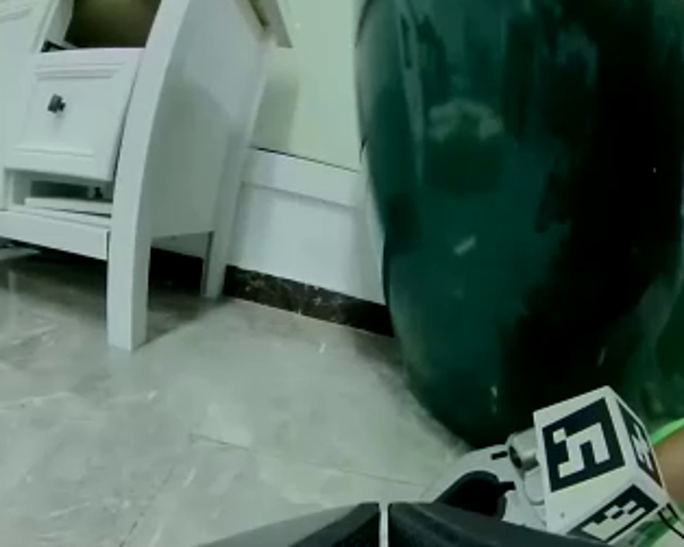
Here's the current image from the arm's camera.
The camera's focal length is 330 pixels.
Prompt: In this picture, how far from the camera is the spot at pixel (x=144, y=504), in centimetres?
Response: 23.9

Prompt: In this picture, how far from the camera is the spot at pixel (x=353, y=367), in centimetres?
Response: 67.6

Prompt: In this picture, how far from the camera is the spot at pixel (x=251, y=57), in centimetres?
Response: 77.6

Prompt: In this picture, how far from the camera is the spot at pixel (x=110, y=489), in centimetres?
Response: 24.3

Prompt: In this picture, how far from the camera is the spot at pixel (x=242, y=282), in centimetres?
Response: 94.4

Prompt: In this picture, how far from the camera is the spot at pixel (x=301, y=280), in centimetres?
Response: 92.6

